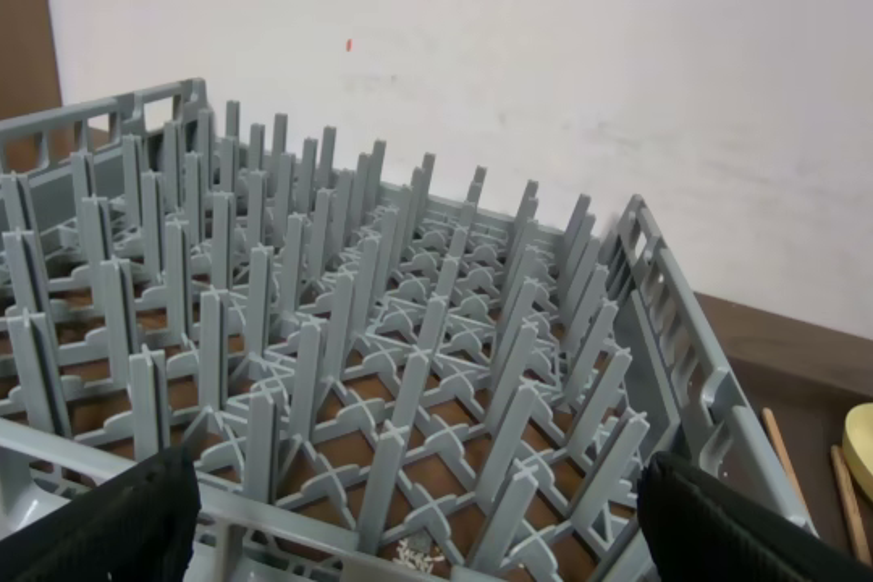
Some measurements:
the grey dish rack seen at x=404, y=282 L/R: Left
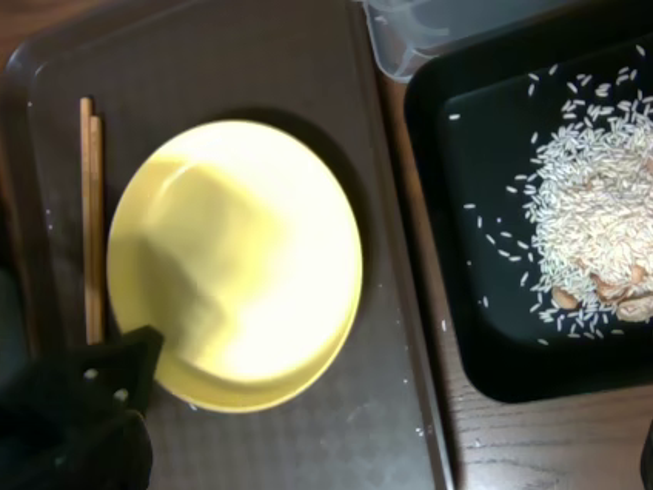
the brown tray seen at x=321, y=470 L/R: Left
